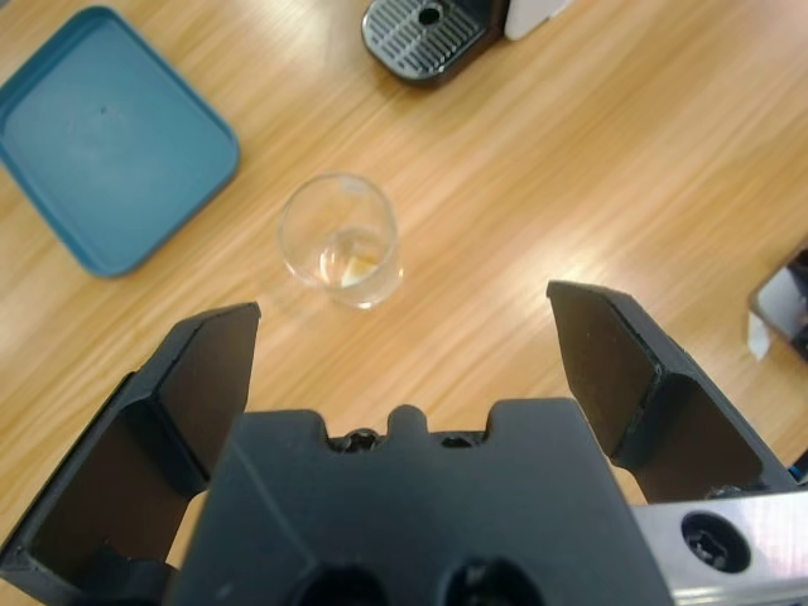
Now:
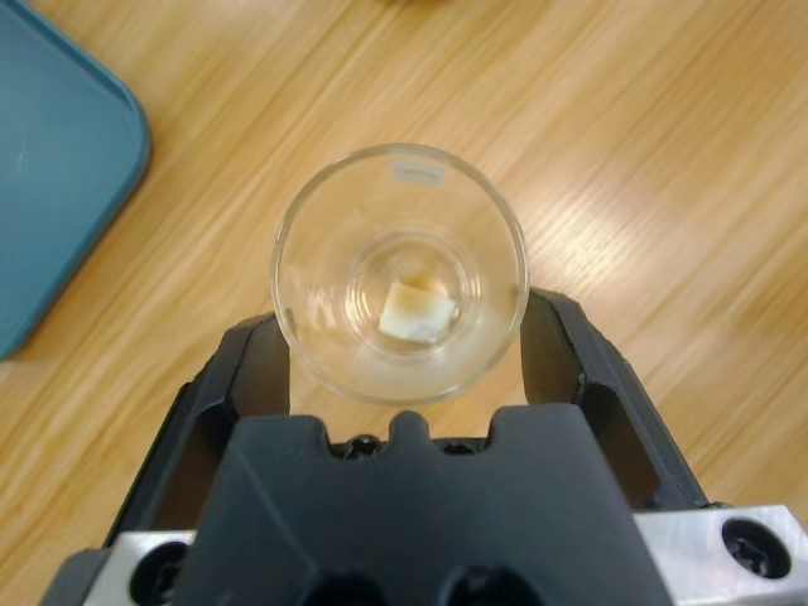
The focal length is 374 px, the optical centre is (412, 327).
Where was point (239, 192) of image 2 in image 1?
[287, 193]
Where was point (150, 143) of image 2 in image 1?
[239, 161]
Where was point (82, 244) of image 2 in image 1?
[189, 211]
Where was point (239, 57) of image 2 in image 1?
[299, 118]
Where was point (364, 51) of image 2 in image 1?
[371, 122]
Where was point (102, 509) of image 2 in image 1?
hidden
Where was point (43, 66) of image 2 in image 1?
[179, 105]
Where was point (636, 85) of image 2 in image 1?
[527, 156]
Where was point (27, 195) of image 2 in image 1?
[157, 179]
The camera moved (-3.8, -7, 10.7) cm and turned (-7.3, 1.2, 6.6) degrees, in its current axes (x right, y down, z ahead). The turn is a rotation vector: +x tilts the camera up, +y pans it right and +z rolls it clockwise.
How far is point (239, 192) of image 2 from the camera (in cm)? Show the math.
Same point in image 1: (287, 193)
Lens distortion: small
Without the rotation = (287, 193) rotated by (7.3, -1.2, -6.6) degrees = (253, 152)
Parallax in y = 152 - 192 = -40 px
Pixels from centre = 152 - 327 = -175 px
Depth = (focal length * move down - pixels from centre * move ahead) / parallax = (374 * (-7) - (-175) * 10.7) / (-40) = (-2618 - (-1872.5)) / (-40) = -745.5 / (-40) = 18.6 cm
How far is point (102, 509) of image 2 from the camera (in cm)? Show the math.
Same point in image 1: hidden, so can't triangulate
Depth by eye ~ 19.6 cm
